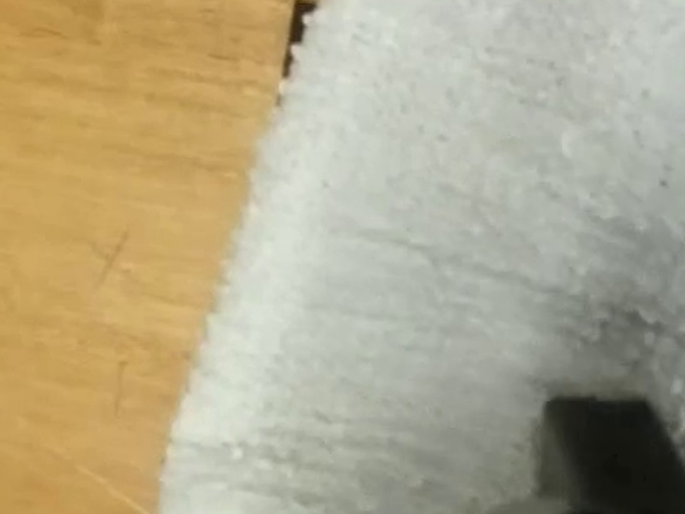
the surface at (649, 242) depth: 0.16 m
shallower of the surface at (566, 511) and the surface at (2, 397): The surface at (566, 511)
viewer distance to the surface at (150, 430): 0.35 m
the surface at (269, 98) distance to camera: 0.33 m
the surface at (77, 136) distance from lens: 0.34 m
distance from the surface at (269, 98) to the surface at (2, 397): 0.12 m
